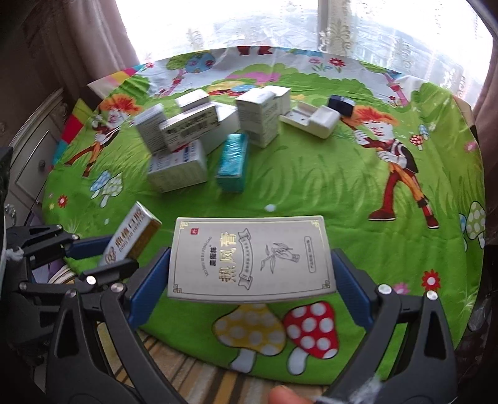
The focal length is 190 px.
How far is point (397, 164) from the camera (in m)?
0.220
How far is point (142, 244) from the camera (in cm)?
13.8
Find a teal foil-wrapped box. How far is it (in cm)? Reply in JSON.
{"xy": [230, 177], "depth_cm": 19.5}
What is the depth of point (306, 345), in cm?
12.2
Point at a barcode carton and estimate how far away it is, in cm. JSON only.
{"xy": [187, 126], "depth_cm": 20.7}
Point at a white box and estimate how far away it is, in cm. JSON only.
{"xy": [182, 168], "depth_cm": 20.8}
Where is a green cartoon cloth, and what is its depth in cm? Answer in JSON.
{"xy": [395, 181], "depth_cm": 20.4}
